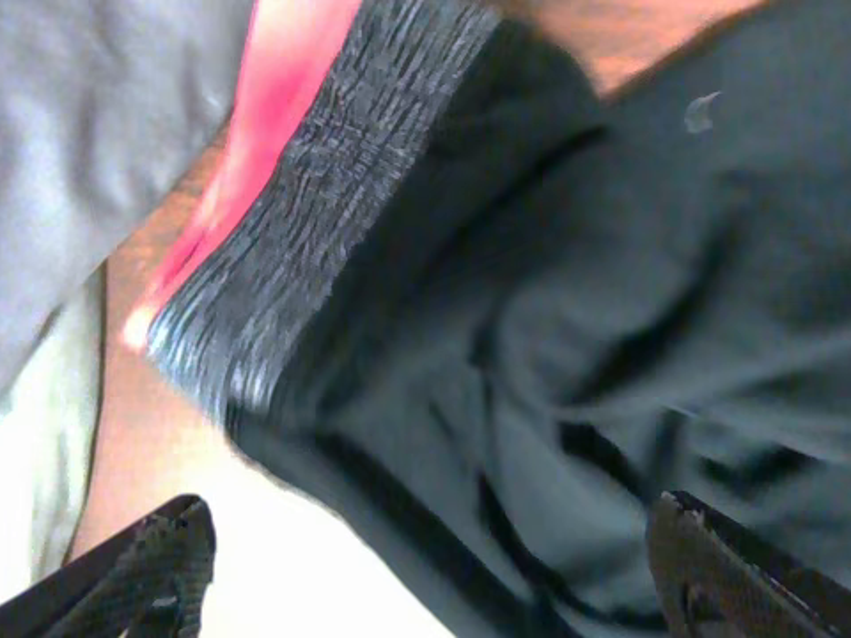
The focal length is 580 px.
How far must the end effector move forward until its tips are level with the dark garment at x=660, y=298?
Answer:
4.3 in
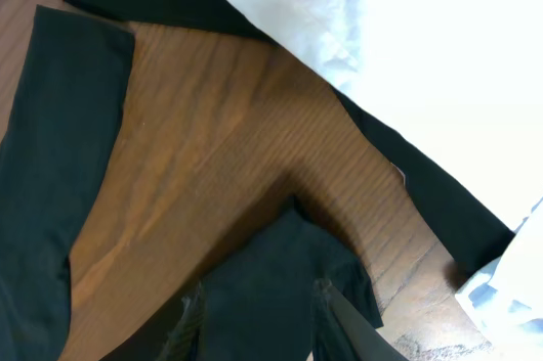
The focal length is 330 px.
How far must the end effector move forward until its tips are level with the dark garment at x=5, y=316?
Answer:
6.4 in
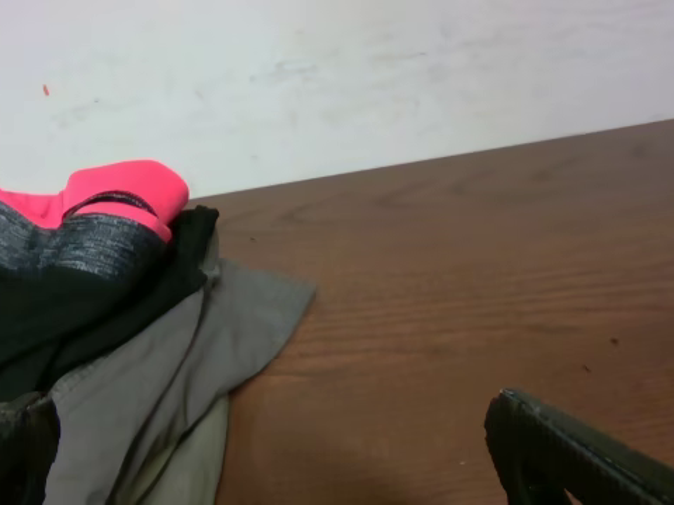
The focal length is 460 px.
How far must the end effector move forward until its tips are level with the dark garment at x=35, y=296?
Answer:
5.1 in
